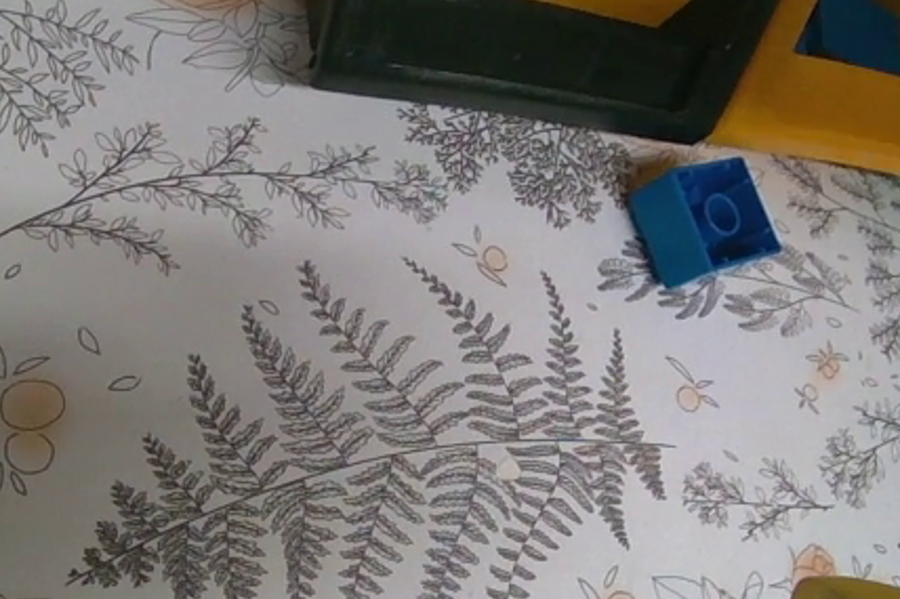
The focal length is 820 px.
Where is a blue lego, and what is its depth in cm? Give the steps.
Position in the image: (701, 219)
Endpoints: (644, 238), (760, 199)
Size in pixels = √((760 − 644)² + (238 − 199)²) = 122 px
Physical size ≈ 3.7 cm
Depth = focal length × physical size / size in pixels = 820 × 3.7 / 122 = 24.9 cm
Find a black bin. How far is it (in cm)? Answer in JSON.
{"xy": [398, 36], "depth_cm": 18.8}
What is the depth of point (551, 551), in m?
0.21
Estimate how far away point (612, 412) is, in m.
0.23
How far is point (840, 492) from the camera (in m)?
0.26
